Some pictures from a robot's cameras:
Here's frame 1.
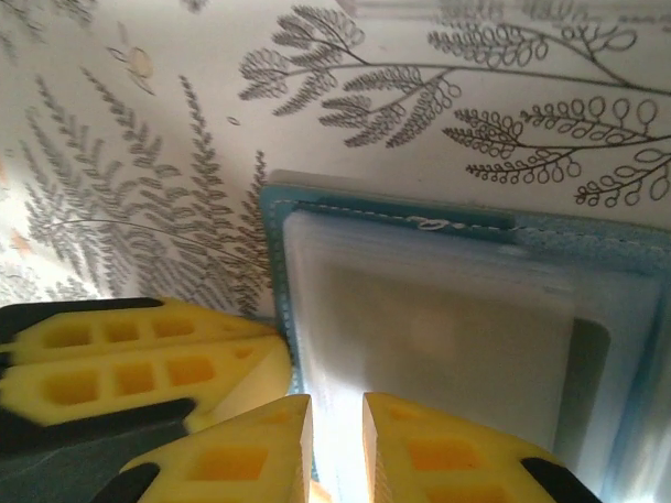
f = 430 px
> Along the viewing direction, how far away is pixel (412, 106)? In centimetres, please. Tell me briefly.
7.9 centimetres.
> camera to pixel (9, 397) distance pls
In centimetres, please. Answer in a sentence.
It's 8.0 centimetres away.
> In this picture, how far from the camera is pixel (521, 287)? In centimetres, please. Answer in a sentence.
That's 7.9 centimetres.
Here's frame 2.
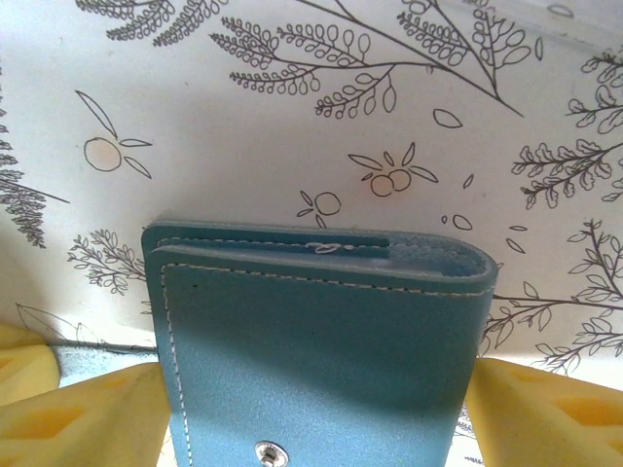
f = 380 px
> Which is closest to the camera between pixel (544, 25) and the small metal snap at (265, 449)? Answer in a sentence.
Pixel (544, 25) is closer.
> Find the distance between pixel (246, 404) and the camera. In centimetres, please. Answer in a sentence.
It's 8.8 centimetres away.
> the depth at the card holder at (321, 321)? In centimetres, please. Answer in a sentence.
I'd estimate 7.6 centimetres.
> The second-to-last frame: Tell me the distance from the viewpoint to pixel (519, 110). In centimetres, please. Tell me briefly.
Approximately 7.0 centimetres.
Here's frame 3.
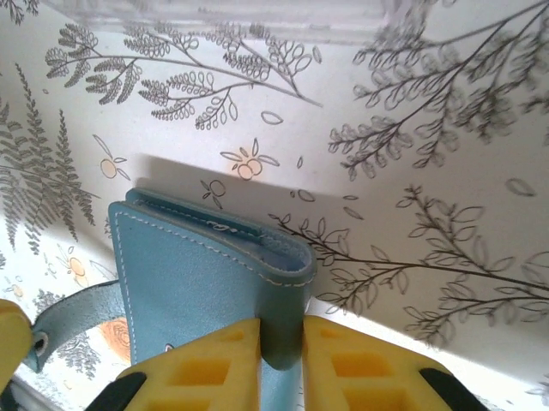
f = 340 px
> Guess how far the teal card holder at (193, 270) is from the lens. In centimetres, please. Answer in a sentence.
That's 9.8 centimetres.
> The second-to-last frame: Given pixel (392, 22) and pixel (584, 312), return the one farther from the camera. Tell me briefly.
Pixel (584, 312), I'd say.
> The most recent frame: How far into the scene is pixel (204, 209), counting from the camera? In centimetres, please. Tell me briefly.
11.0 centimetres or so.
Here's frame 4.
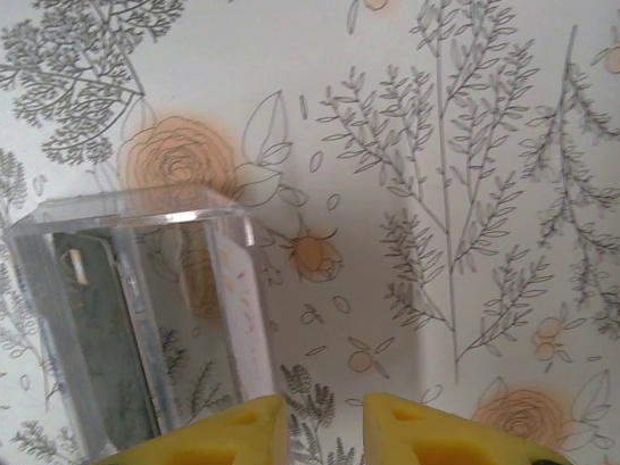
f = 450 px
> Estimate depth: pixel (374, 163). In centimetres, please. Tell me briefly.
Roughly 15.9 centimetres from the viewpoint.
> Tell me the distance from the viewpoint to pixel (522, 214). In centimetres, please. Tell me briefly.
16.4 centimetres or so.
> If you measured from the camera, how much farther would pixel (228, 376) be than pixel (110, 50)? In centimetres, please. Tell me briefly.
By about 2.7 centimetres.
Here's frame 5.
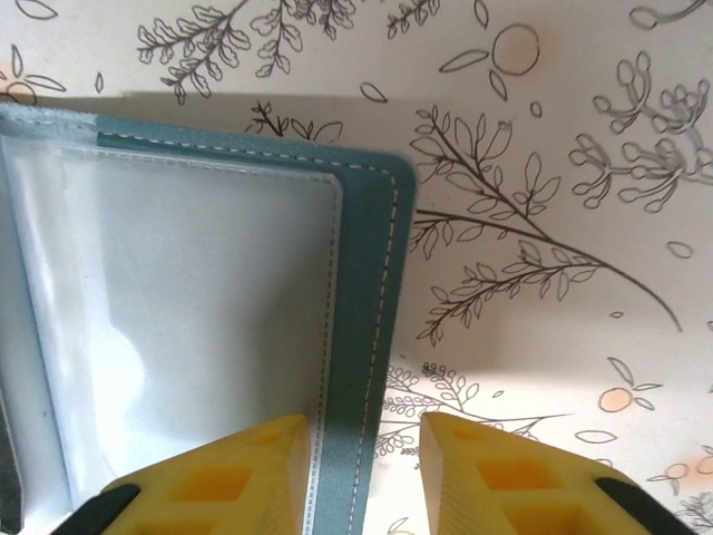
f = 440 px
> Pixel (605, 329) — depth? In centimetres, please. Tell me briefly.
Maybe 10.4 centimetres.
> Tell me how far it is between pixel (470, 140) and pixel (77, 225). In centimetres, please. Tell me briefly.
Around 8.2 centimetres.
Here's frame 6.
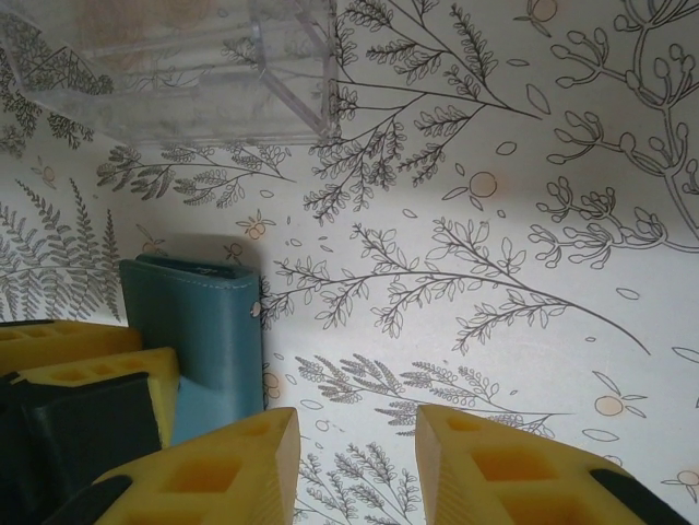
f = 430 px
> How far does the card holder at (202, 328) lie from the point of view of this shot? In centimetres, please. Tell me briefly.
About 17.8 centimetres.
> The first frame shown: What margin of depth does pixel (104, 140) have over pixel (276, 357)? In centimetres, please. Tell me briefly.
2.3 centimetres more distance.
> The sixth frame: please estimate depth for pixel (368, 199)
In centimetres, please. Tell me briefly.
Depth: 16.3 centimetres.
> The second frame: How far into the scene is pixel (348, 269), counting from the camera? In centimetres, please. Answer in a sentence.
It's about 7.2 centimetres away.
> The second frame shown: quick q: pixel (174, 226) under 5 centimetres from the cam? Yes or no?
no
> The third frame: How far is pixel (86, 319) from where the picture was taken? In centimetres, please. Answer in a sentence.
It's roughly 13.9 centimetres from the lens.
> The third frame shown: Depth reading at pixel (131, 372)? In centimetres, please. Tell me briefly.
Estimated at 6.3 centimetres.
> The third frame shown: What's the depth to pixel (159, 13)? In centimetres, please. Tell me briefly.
Roughly 9.5 centimetres from the viewpoint.
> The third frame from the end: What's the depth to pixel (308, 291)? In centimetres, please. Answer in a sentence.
That's 16.8 centimetres.
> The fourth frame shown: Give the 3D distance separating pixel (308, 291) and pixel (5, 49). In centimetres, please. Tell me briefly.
Somewhere around 13.0 centimetres.
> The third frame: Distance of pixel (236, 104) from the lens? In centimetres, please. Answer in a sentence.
The camera is 9.6 centimetres from pixel (236, 104).
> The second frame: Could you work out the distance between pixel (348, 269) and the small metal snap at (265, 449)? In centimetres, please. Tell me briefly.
Roughly 5.4 centimetres.
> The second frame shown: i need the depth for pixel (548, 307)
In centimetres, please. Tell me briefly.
Close to 9.4 centimetres.
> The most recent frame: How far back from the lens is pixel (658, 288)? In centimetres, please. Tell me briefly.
Maybe 13.5 centimetres.
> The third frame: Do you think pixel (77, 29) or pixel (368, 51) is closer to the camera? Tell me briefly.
Pixel (368, 51), by the look of it.
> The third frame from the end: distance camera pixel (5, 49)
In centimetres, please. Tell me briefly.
Somewhere near 14.7 centimetres.
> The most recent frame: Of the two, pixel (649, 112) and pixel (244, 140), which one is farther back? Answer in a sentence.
The more distant is pixel (244, 140).
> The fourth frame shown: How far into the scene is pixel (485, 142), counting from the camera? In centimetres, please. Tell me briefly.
Estimated at 15.8 centimetres.
